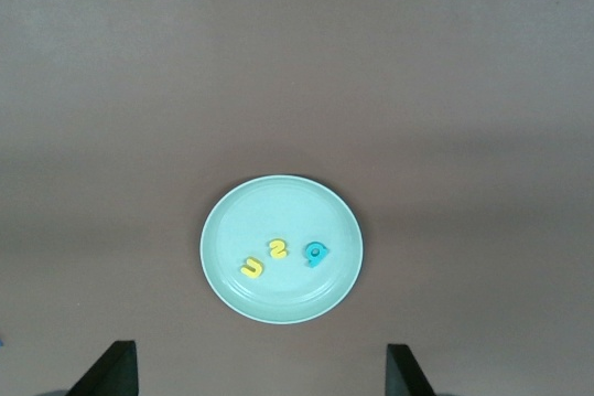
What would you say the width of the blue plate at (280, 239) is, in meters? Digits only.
0.197
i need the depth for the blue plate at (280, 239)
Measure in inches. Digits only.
21.1
